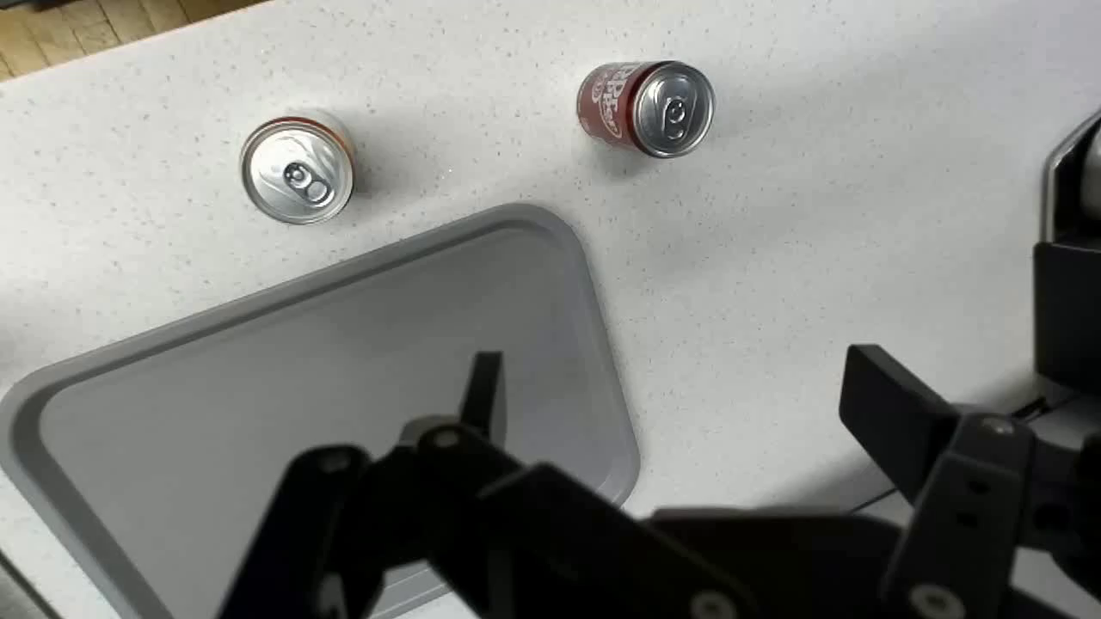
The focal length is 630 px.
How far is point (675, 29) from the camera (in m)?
0.46
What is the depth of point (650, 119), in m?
0.37
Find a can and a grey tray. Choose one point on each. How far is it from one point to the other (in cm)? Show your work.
Can: pixel (643, 100), depth ≈ 36.7 cm
Grey tray: pixel (158, 428), depth ≈ 44.1 cm
Offset in the image plane ≈ 39.0 cm
Depth offset = 44.1 − 36.7 = 7.4 cm
Total distance = √(offset in the image plane² + depth offset²) = √(39.0² + 7.4²) = 39.7 cm
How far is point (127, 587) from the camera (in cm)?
46.3
